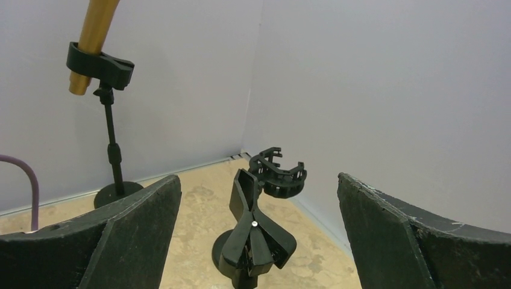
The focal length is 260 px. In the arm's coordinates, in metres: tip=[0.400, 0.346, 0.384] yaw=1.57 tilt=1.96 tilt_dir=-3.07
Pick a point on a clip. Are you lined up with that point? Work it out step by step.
Clip: at (255, 241)
Going straight down, the gripper lands at: (245, 257)
Error right in the picture ≈ 0.006 m
Error up in the picture ≈ 0.010 m
Picture right, in the arm's axes = (cos(yaw), sin(yaw)) = (cos(1.57), sin(1.57)) = (0.001, 1.000)
Picture up, in the arm's axes = (-sin(yaw), cos(yaw)) = (-1.000, 0.001)
Move = error right · picture right + error up · picture up = 0.006 · (0.001, 1.000) + 0.010 · (-1.000, 0.001) = (-0.010, 0.006) m
New position = tip + move = (0.400, 0.346) + (-0.010, 0.006) = (0.390, 0.352) m
Length of the move = √((-0.010)² + 0.006²) = 0.012 m
Lined up (within 0.02 m)? 0.012 < 0.02, so yes
